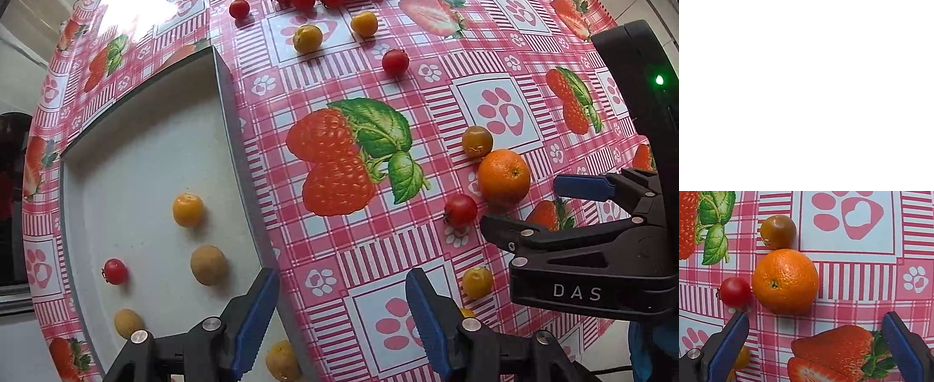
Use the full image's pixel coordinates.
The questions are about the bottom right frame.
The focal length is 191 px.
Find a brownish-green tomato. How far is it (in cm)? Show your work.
Location: (778, 231)
Edges: (759, 233), (796, 230)
Span in the image = √((796 - 759)² + (233 - 230)²) = 37 px
Actual span ≈ 2.3 cm
Distance from the camera = focal length × actual span / span in the image = 191 × 2.3 / 37 = 11.9 cm
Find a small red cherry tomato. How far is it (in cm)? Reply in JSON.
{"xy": [734, 292], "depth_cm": 11.6}
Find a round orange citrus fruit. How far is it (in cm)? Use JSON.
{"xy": [785, 282], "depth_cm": 9.6}
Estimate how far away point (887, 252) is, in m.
0.119
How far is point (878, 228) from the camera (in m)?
0.119
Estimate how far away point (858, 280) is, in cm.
12.0
